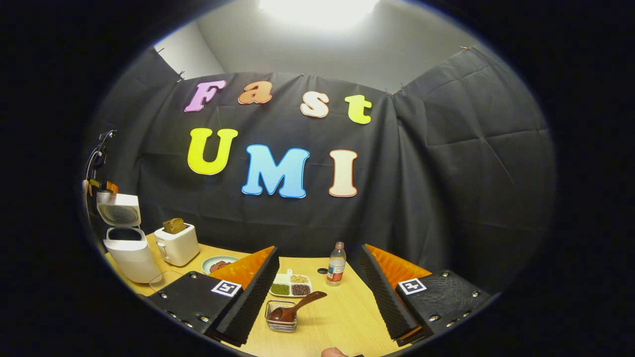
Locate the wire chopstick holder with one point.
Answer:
(281,325)

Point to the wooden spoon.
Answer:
[296, 307]

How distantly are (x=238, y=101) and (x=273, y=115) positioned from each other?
0.281m

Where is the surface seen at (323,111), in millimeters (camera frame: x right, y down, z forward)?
(32, -499, 936)

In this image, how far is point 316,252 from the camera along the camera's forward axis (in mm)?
854

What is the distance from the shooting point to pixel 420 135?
775 millimetres

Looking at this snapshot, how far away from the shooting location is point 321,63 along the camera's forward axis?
51.05 inches

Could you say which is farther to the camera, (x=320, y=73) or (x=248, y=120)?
(x=320, y=73)

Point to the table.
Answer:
[343,318]

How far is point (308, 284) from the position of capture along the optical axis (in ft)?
1.587

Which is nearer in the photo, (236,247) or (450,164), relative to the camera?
(450,164)

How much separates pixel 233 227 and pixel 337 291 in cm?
66.7

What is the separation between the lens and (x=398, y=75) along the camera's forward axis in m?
1.378

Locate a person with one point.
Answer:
[332, 353]

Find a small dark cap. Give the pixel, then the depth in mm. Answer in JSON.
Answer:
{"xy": [323, 271], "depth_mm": 608}

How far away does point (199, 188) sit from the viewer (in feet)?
2.466

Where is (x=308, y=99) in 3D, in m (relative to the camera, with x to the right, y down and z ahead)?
(-0.065, -0.606, 0.926)

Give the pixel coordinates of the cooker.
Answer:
[130,248]

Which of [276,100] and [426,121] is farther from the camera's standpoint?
[276,100]

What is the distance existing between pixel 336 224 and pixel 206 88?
138.8 centimetres

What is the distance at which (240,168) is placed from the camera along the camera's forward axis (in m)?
0.820

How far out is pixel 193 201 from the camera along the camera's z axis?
0.736m

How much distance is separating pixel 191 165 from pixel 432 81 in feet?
5.406
